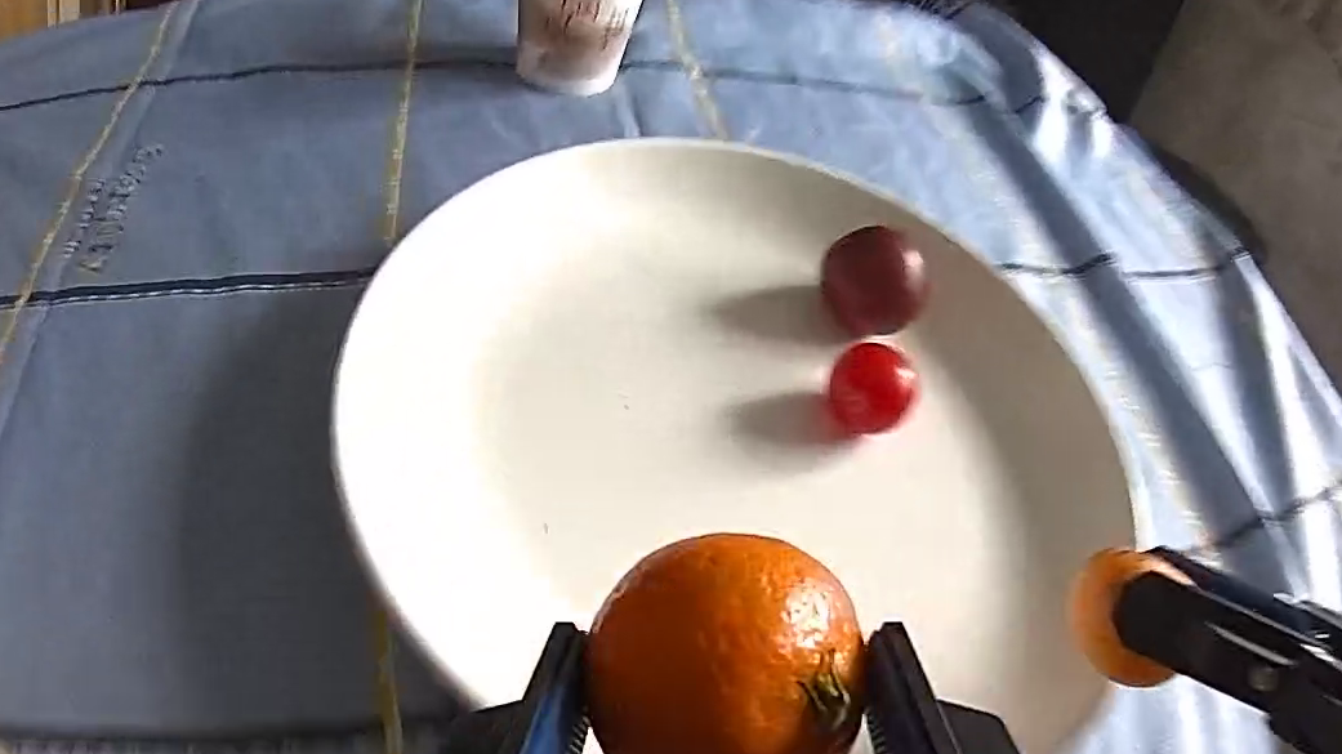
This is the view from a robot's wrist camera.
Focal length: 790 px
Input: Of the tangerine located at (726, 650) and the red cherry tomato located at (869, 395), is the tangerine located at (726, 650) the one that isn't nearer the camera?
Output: No
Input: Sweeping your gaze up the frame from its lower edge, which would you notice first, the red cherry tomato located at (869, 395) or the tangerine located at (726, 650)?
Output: The tangerine
